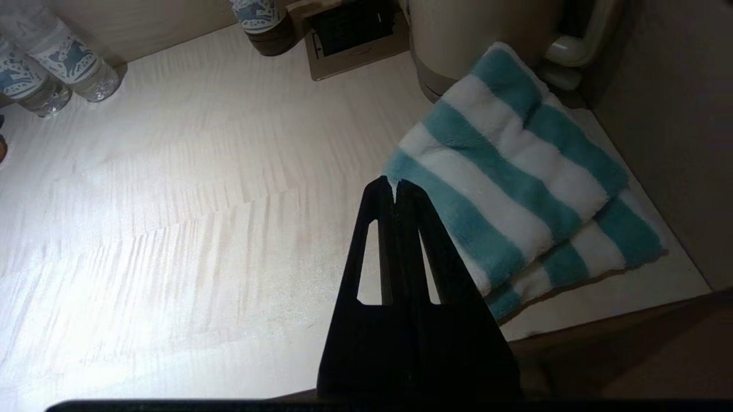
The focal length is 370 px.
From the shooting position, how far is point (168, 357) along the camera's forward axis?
13.78 inches

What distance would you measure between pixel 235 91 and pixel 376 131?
0.22 m

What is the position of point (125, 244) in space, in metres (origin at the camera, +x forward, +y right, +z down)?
(0.425, -0.280, 0.041)

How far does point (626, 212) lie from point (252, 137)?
1.293ft

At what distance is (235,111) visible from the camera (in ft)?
1.58

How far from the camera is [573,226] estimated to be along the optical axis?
0.897ft

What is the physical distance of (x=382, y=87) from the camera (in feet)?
1.45

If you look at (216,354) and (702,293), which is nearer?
(702,293)

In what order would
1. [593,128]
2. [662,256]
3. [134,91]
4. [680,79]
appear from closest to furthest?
[680,79] → [662,256] → [593,128] → [134,91]

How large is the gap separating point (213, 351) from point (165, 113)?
34.6 cm

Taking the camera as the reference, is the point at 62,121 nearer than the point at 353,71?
No

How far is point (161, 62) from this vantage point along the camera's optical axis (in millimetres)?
569

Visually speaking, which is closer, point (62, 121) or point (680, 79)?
point (680, 79)

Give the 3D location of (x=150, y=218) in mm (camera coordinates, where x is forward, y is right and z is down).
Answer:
(432, -255, 12)

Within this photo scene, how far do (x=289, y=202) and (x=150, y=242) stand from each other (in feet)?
0.56

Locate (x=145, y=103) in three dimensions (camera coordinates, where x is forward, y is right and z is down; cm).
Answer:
(53.4, -32.4, -15.4)

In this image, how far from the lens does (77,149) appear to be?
20.55 inches

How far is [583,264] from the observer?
283 millimetres

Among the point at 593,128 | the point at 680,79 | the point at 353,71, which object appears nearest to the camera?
the point at 680,79

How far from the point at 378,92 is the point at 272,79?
0.15m

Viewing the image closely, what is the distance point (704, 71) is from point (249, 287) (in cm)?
39.0

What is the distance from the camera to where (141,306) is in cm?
38.2

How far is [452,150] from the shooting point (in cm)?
30.9
